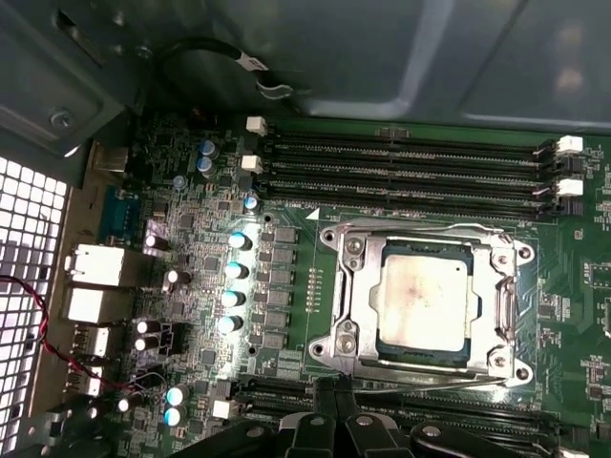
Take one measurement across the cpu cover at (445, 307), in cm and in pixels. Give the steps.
Physical size ≈ 8.4 cm
Opposite edges: (333, 301), (517, 311)
Apparent size = √((517 - 333)² + (311 - 301)²) = 184 px
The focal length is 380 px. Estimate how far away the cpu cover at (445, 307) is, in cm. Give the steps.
Distance from the camera = focal length × physical size / apparent size = 380 × 8.4 / 184 = 17.3 cm
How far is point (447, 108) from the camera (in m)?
0.18
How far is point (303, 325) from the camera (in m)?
0.18
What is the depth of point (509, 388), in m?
0.17
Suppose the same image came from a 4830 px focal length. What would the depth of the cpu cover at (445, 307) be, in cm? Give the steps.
Distance from the camera = focal length × physical size / apparent size = 4830 × 8.4 / 184 = 220.5 cm
